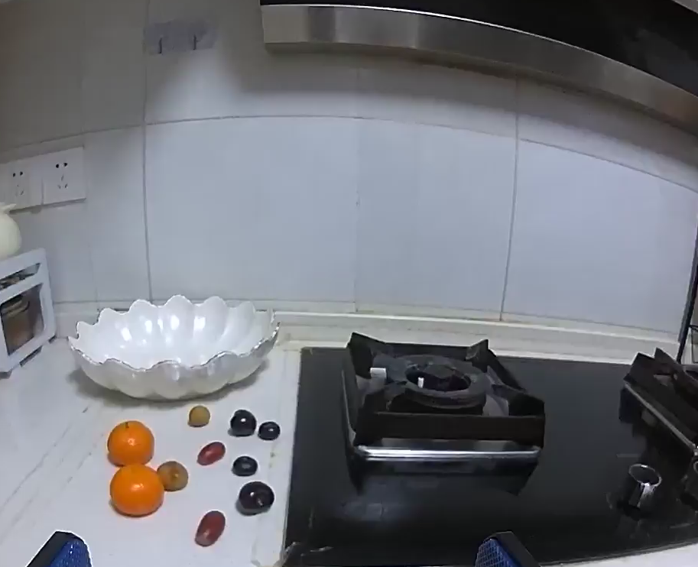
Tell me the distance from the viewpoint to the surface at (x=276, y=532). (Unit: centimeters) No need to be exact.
32cm
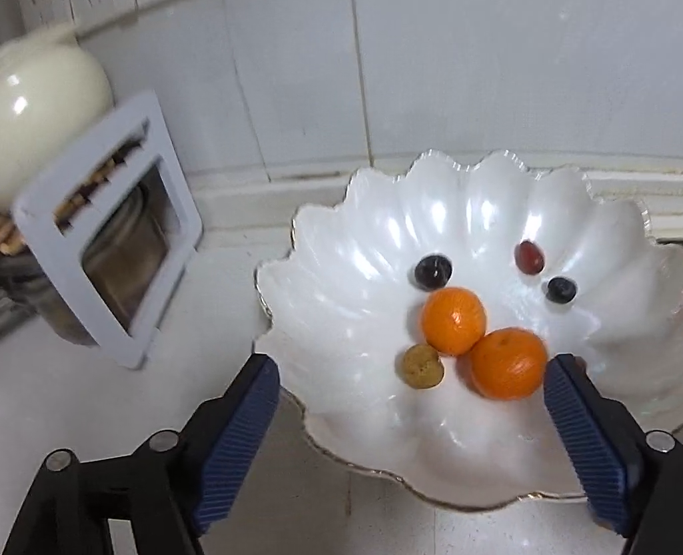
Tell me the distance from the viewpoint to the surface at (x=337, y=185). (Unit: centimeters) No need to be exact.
37cm
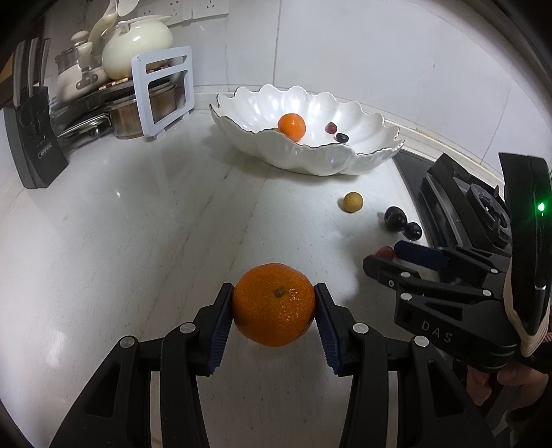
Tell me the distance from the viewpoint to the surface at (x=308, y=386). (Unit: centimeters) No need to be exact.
11cm
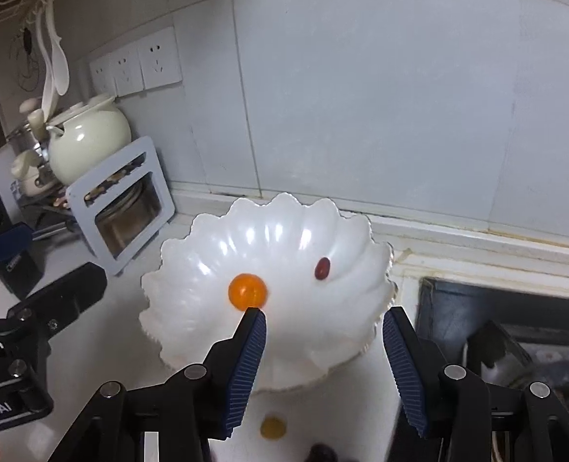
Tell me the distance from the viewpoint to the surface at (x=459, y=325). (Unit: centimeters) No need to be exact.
29cm
